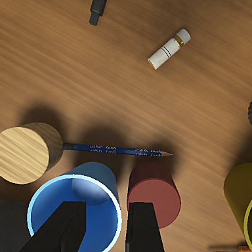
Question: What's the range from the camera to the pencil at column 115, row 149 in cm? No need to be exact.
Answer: around 27 cm

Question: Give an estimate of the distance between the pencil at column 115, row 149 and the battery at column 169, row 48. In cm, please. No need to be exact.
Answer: around 13 cm

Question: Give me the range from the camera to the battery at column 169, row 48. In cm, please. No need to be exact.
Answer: around 24 cm

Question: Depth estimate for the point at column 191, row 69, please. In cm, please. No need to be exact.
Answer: around 26 cm

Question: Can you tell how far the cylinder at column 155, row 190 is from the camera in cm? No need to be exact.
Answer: around 21 cm

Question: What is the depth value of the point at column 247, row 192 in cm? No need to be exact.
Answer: around 20 cm

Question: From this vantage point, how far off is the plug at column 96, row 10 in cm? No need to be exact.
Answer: around 25 cm

